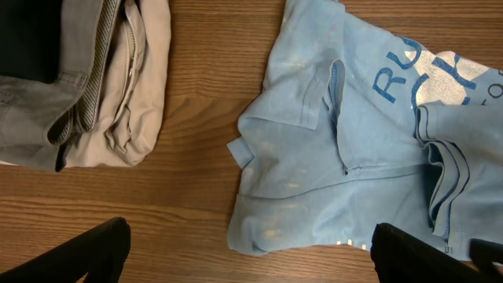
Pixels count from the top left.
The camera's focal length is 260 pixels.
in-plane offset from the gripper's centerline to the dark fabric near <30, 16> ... 14.7 centimeters to the left, 7.3 centimeters up
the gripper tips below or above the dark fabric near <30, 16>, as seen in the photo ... below
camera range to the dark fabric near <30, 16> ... 16.8 centimeters
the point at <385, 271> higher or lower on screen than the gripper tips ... lower
